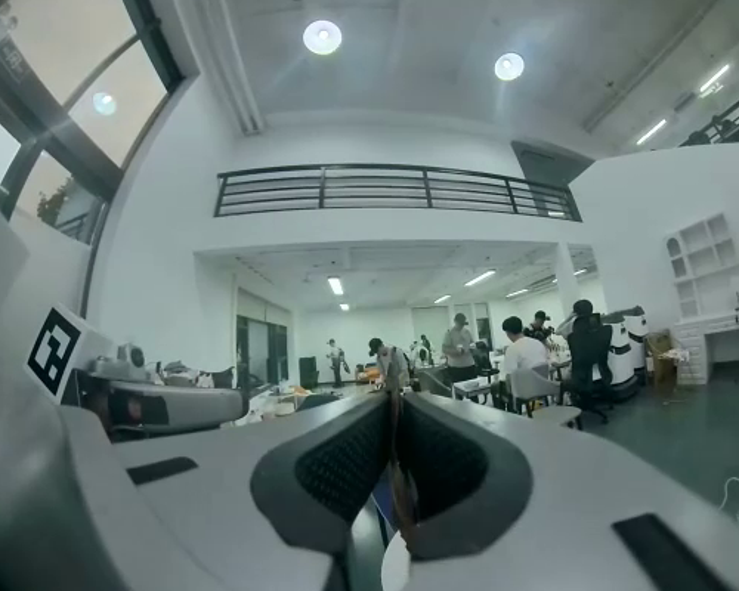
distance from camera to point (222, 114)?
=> Approximately 9.8ft.
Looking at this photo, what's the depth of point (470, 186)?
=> Approximately 11.4ft.
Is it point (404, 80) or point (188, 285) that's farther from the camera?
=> Point (404, 80).
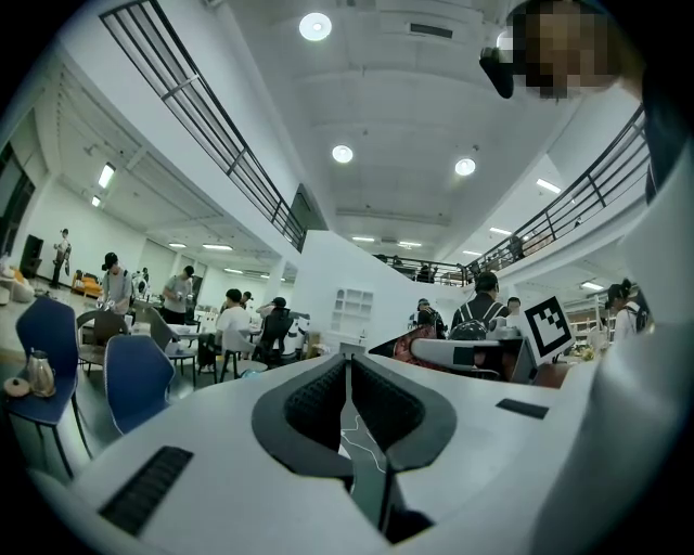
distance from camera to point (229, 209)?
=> Approximately 7.6ft.
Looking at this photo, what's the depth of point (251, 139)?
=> Approximately 8.6ft.
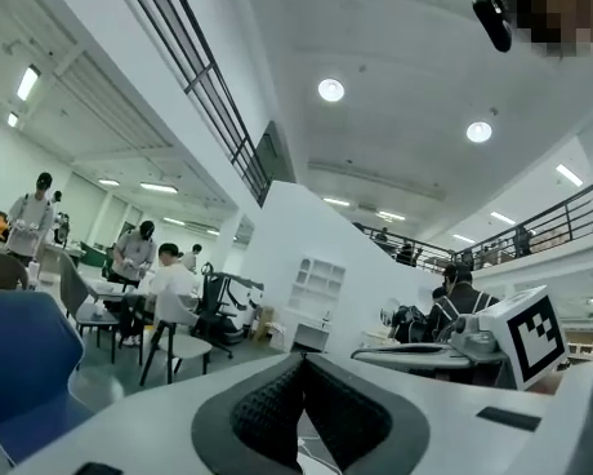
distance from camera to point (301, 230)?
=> Approximately 15.8ft.
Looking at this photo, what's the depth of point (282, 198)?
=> Approximately 17.3ft.
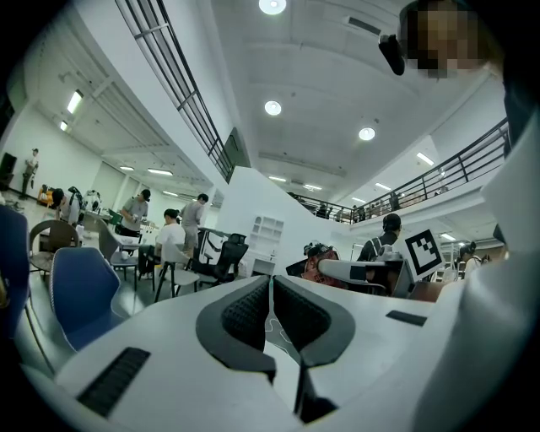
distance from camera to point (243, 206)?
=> Approximately 15.4ft.
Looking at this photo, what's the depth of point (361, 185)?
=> Approximately 20.9ft.
